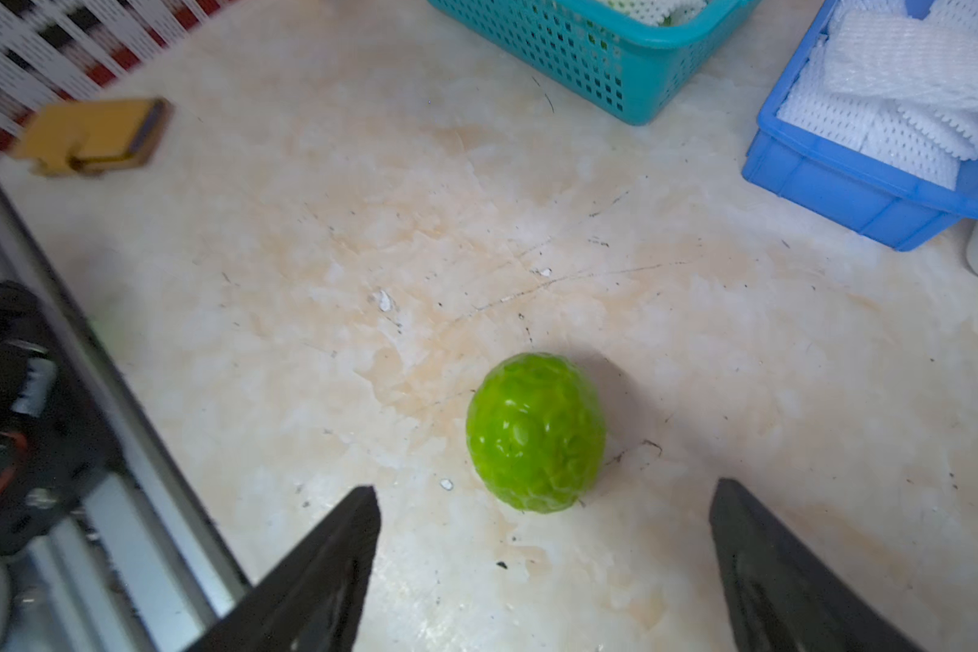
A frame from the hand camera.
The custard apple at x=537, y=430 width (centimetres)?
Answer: ~7.3 centimetres
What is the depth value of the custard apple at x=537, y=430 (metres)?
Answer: ~0.196 metres
